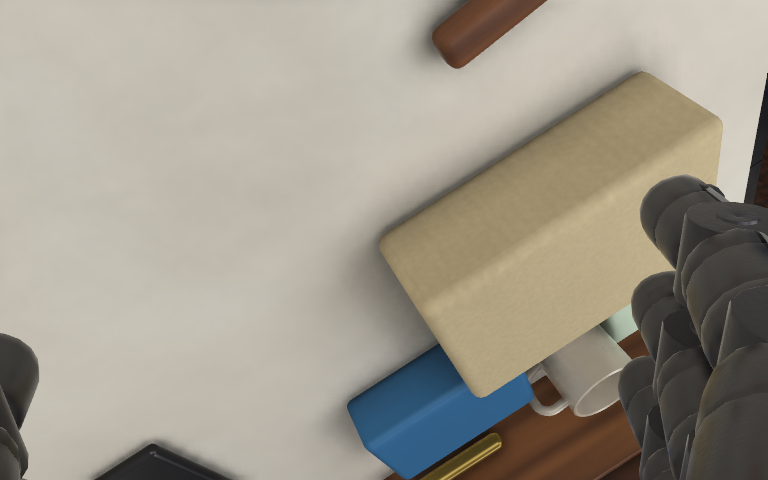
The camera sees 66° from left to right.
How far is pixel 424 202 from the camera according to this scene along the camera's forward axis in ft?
1.563

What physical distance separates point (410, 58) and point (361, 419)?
1.226 ft

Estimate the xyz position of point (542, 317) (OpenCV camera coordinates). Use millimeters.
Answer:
(132, 64, 493)

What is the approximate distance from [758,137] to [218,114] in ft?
7.448

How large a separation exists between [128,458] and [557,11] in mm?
505

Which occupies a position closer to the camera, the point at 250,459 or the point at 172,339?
the point at 172,339

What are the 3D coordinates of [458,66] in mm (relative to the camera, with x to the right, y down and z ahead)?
(47, -109, 372)

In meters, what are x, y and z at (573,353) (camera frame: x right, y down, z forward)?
(0.214, 0.128, 0.669)

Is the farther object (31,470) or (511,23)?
(31,470)

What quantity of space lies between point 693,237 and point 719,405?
44 millimetres

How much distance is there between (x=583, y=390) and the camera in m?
0.648

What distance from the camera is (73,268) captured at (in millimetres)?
378

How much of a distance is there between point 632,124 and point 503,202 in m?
0.113

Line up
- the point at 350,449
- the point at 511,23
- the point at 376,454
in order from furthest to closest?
the point at 350,449, the point at 376,454, the point at 511,23

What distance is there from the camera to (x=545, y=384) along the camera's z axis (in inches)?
31.10

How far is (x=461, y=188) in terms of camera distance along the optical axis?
0.470 meters

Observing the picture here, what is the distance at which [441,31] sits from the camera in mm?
364

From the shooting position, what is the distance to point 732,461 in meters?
0.054

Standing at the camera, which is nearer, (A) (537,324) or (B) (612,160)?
(B) (612,160)

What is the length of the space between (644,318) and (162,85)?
28.6 cm

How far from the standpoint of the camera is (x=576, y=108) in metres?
0.480

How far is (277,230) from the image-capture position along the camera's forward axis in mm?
430

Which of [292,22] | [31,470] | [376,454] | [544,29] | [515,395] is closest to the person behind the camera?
[292,22]
